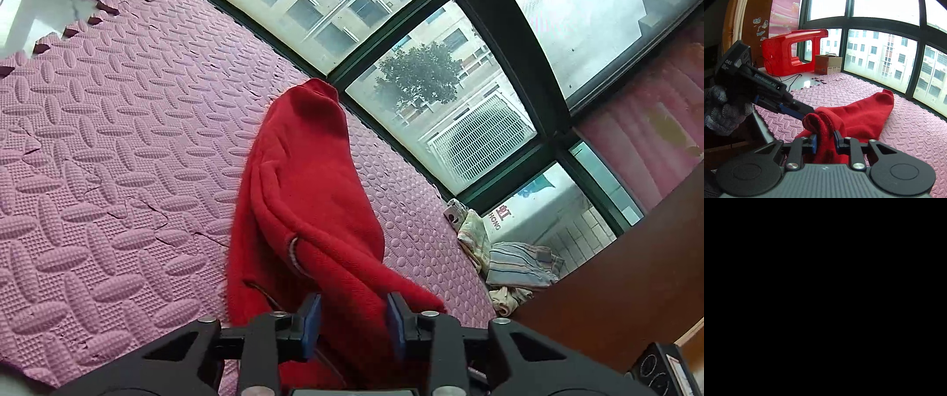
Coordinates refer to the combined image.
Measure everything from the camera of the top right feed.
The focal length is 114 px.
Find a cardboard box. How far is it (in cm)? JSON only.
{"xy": [828, 64], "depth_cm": 79.1}
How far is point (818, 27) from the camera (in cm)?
95.3
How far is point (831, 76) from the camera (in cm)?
80.3
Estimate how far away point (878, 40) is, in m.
0.652
